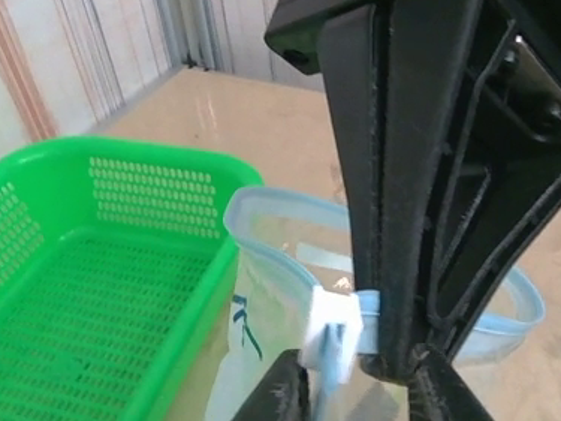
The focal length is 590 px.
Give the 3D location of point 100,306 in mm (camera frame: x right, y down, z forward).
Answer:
(-159, 85, 551)

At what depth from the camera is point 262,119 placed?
30.28 inches

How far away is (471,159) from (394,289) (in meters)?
0.044

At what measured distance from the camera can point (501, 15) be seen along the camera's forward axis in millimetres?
106

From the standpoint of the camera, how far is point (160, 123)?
2.575 feet

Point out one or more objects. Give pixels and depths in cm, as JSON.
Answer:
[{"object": "white zipper slider", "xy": [337, 333], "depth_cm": 8.9}]

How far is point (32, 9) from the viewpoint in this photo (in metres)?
0.694

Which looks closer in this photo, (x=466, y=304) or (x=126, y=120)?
(x=466, y=304)

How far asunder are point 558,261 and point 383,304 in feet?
1.586

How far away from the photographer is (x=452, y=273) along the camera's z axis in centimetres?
12.6

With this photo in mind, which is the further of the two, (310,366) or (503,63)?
(503,63)

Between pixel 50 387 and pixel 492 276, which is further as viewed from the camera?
pixel 50 387

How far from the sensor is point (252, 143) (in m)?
0.731

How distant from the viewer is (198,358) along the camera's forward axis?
49.7cm

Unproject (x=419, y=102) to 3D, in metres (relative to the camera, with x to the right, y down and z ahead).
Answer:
(0.027, -0.021, 0.108)

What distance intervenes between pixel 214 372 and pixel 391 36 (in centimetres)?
41.6

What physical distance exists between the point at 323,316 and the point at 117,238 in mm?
553

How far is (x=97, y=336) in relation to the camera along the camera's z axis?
0.526 m
